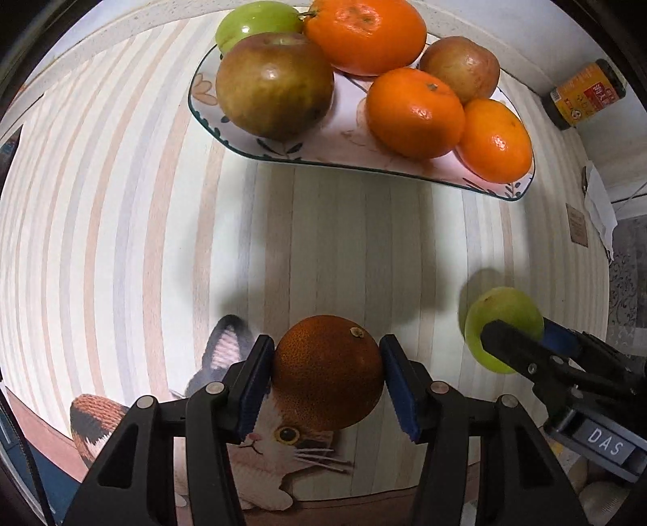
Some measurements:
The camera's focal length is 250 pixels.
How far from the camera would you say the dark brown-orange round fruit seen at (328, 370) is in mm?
Along the camera's viewing axis, the dark brown-orange round fruit seen at (328, 370) is 94 mm out.

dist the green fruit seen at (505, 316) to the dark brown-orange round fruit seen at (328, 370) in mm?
A string stretched from the green fruit seen at (505, 316) to the dark brown-orange round fruit seen at (328, 370) would measure 101 mm.

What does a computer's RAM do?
It temporarily holds the data and programs the computer is currently using.

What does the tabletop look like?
It is covered in pale stripes, with a cartoon cat picture near the gripper.

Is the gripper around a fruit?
Yes, its jaws are on either side of a round brownish-orange fruit.

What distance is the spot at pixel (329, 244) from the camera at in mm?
The camera sees the spot at pixel (329, 244) at a depth of 140 mm.

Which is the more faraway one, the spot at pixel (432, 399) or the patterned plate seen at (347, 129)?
Of the two, the spot at pixel (432, 399) and the patterned plate seen at (347, 129), the farther is the patterned plate seen at (347, 129).

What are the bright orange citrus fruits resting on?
A patterned plate

